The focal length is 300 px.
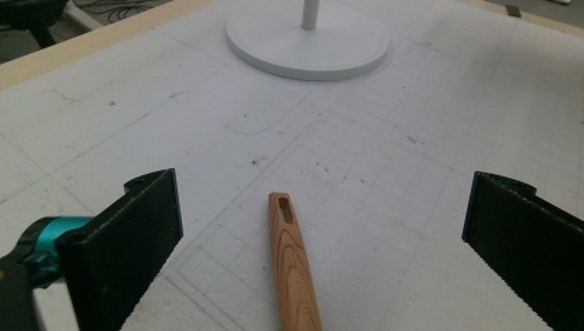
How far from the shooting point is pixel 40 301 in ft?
0.545

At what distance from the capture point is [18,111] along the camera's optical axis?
26.2cm

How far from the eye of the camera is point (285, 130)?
0.271 meters

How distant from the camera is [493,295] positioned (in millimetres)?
187

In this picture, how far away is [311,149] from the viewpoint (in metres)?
0.258

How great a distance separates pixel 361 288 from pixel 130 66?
1.024ft

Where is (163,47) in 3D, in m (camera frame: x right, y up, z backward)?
(-0.151, 0.138, -0.348)

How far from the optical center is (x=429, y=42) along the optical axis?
0.404 m

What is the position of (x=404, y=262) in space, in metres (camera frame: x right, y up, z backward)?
(0.074, -0.064, -0.197)

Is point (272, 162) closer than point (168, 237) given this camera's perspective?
No

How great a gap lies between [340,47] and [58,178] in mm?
307

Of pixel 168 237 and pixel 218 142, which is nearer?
pixel 168 237

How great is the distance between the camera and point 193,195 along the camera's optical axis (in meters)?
0.219

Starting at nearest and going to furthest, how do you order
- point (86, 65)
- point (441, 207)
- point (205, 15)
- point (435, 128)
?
point (441, 207)
point (435, 128)
point (86, 65)
point (205, 15)

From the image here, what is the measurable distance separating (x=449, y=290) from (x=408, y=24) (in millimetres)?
385

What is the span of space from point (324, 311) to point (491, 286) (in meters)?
0.111

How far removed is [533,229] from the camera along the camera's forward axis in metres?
0.070

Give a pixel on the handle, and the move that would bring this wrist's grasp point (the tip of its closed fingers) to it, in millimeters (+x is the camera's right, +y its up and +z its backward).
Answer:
(292, 265), offset (-9, -50, -59)
